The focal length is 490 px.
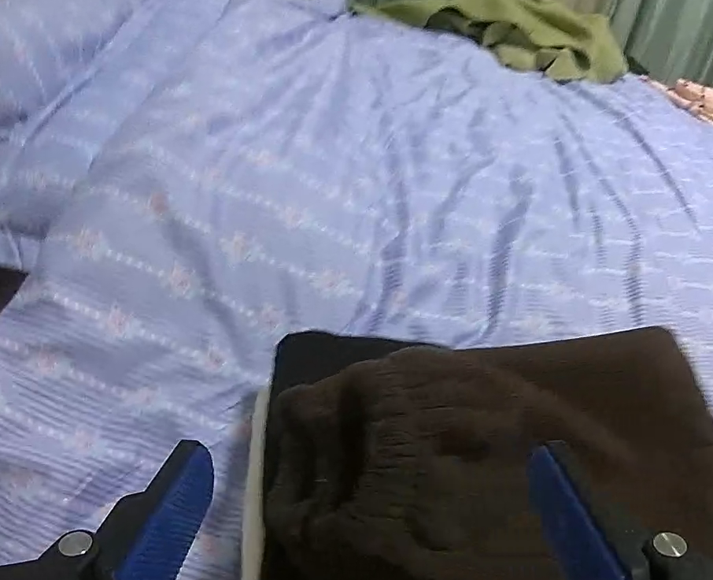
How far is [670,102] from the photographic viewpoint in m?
1.226

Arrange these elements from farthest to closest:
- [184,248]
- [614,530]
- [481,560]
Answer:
[184,248]
[481,560]
[614,530]

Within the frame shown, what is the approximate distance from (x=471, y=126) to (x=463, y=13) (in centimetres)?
60.3

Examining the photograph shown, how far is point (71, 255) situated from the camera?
0.356 meters

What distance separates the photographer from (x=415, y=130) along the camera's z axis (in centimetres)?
72.3

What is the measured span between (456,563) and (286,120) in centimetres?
49.1

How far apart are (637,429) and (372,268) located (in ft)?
0.982

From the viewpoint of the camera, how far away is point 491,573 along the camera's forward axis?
0.606ft

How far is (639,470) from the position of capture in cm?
24.0

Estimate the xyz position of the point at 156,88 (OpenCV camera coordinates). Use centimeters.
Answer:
(-23.2, -23.6, 49.3)

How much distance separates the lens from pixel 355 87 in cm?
71.8

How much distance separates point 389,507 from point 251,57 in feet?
1.924

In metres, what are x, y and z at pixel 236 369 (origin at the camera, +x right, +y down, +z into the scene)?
(-0.102, 0.066, 0.397)

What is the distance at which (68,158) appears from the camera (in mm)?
411

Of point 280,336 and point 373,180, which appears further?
point 373,180

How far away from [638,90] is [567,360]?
4.415 ft

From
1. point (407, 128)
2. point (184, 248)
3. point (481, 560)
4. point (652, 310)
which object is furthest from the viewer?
point (407, 128)

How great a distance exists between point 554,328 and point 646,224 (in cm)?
31.2

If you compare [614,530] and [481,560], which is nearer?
[614,530]

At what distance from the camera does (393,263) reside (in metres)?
0.500

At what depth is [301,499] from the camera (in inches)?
8.03

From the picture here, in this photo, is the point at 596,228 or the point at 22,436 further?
the point at 596,228

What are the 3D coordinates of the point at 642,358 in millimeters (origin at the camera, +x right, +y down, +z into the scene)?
(191, 43, 280)
